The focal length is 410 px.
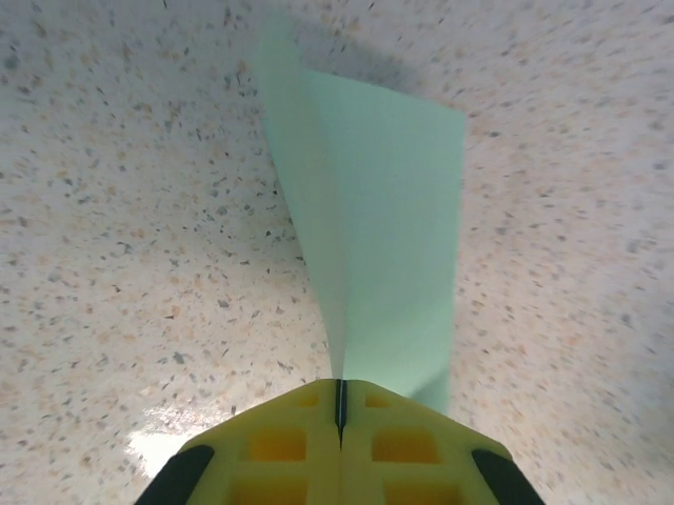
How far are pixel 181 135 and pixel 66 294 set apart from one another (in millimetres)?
71

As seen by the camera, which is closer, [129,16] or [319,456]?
[319,456]

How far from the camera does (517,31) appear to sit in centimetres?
16.3

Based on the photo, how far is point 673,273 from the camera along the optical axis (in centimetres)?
18.1

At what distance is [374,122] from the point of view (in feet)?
0.52

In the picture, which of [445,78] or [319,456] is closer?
[319,456]

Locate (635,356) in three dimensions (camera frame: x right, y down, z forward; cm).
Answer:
(13.4, 4.7, 18.2)

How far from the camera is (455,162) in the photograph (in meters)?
0.16

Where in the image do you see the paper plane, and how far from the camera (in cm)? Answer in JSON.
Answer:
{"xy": [371, 242], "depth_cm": 16.1}

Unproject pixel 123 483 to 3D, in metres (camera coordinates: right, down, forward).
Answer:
(-0.082, 0.089, 0.156)

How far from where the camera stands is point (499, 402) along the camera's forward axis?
6.88 inches

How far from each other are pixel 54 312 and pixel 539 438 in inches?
8.02

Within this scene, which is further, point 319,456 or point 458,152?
point 458,152

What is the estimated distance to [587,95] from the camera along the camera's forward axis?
169 millimetres

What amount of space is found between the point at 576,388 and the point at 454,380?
5.8 cm

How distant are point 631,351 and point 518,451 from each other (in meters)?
0.07

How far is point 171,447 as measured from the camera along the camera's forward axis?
0.16 metres

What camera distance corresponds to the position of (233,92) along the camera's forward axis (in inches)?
5.90
